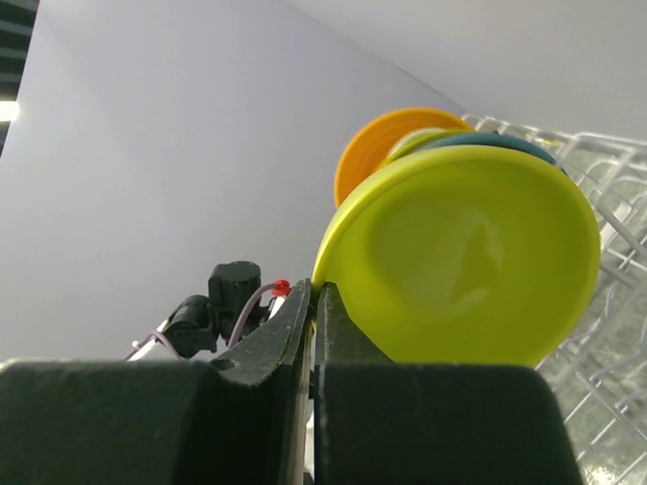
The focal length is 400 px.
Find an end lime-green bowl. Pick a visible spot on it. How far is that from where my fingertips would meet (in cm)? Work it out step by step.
Where the fingertips would meet: at (317, 289), depth ≈ 14.9 cm
End lime-green bowl: at (459, 255), depth ≈ 17.8 cm
Forward = object depth - fingertip depth = 17.8 - 14.9 = 2.9 cm
Right of the fingertips ≈ 6.3 cm
Down from the fingertips ≈ -1.2 cm
Straight-line distance = √(forward² + right² + down²) = √(2.9² + 6.3² + (-1.2)²) = 7.0 cm
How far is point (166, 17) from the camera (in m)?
0.740
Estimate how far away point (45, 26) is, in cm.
73.5
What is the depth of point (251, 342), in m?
0.088
